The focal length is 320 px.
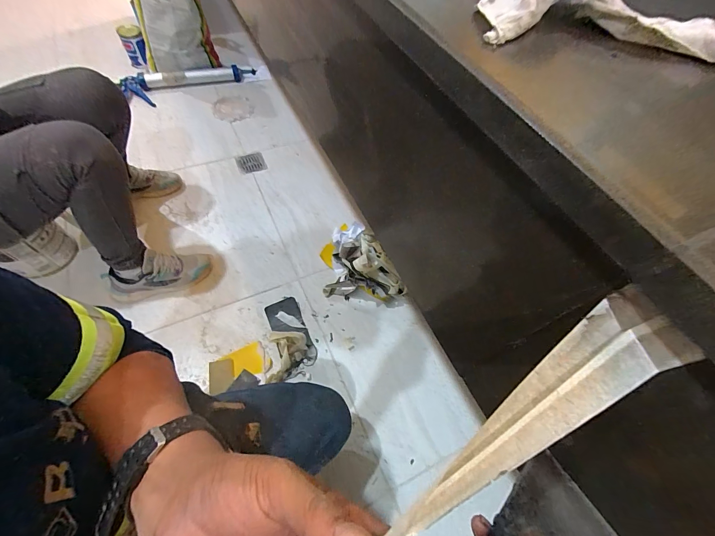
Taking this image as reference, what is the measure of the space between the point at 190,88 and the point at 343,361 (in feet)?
4.416

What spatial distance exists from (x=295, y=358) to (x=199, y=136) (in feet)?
3.281

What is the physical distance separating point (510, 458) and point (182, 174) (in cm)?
128.6

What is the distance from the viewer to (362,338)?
3.022 ft

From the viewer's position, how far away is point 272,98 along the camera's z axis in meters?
1.441

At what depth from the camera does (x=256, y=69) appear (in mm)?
1480

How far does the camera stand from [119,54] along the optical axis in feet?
4.662

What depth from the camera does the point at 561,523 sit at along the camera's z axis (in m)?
0.171

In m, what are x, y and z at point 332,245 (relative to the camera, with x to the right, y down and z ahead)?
(-0.079, -0.072, 1.007)

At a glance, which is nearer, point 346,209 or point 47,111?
point 47,111

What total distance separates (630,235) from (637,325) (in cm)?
4.1

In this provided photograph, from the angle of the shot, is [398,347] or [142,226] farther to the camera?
[142,226]

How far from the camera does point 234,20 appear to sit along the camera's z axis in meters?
1.538

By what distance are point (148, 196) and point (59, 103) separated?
0.381 metres

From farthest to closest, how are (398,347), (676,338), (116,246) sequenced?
(398,347)
(116,246)
(676,338)

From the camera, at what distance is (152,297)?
2.967 feet

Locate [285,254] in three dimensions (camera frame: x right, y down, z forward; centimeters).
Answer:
(-23.7, -4.4, 104.6)

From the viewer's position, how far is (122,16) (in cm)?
149.0

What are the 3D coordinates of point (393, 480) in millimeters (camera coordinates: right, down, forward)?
(85, 506, 758)

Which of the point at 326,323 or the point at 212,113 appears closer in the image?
the point at 326,323

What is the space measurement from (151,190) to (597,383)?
4.134ft

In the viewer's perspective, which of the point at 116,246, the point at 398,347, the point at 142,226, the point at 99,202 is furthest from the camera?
the point at 142,226

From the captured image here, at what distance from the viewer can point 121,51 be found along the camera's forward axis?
141.4 centimetres
